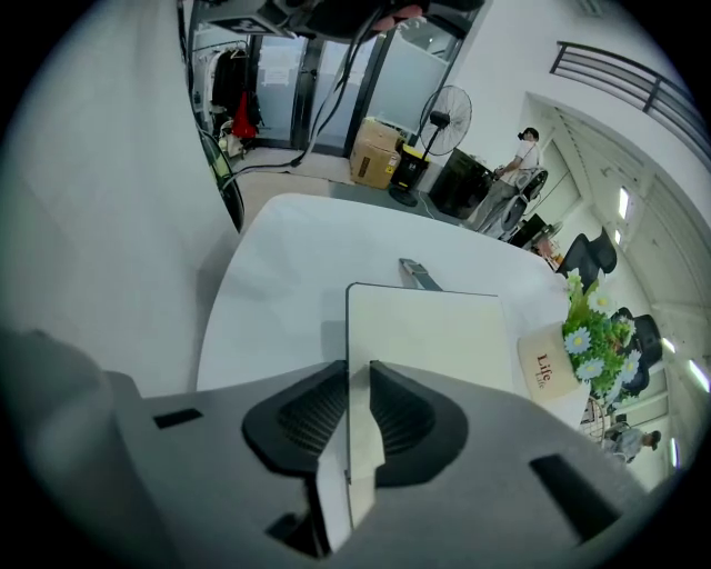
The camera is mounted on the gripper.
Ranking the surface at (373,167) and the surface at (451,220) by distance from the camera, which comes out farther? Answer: Between the surface at (373,167) and the surface at (451,220), the object deeper in the scene is the surface at (451,220).
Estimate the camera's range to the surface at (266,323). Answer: The distance from the camera to the surface at (266,323) comes out to 0.5ft.
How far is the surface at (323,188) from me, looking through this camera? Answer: The photo places the surface at (323,188) at a depth of 5.5ft.
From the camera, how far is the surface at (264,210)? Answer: Along the camera's viewing axis, the surface at (264,210) is 0.7ft out.
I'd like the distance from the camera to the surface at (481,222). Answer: From where the picture was taken, the surface at (481,222) is about 5.8ft away.
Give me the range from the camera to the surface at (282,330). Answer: Along the camera's viewing axis, the surface at (282,330) is 0.5ft out.
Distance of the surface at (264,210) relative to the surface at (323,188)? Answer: Taking depth into account, the surface at (323,188) and the surface at (264,210) are 5.7ft apart.
